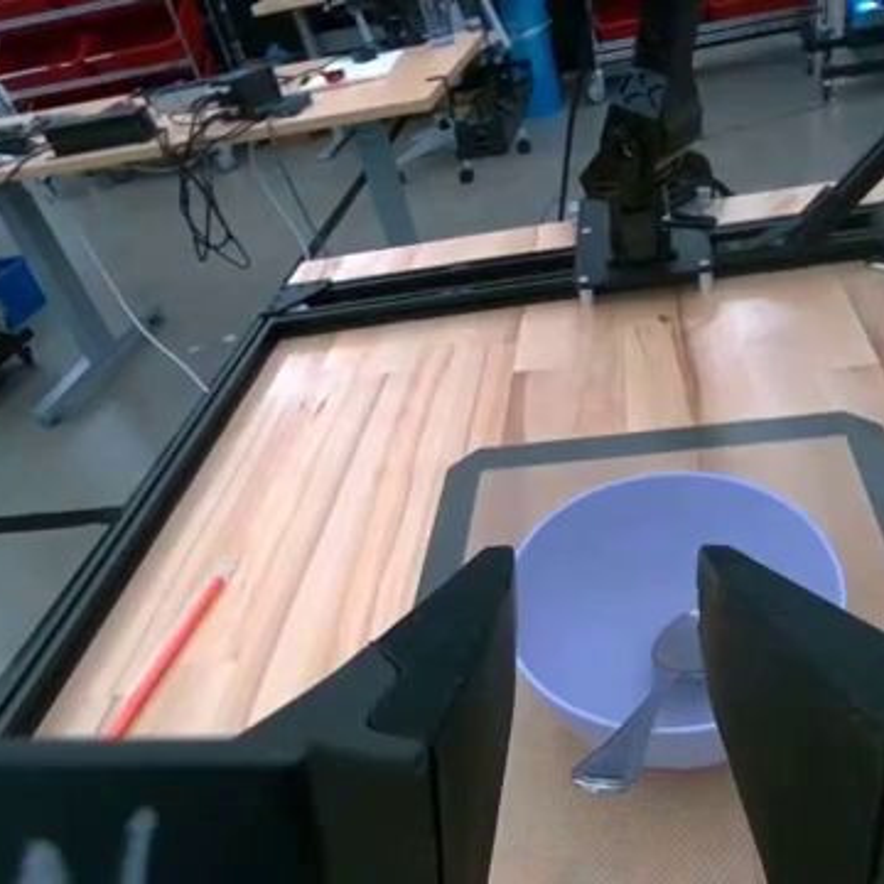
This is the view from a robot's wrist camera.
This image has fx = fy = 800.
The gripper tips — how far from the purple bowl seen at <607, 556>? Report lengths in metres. approximately 0.303 metres
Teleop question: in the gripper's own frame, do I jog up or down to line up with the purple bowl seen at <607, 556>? down
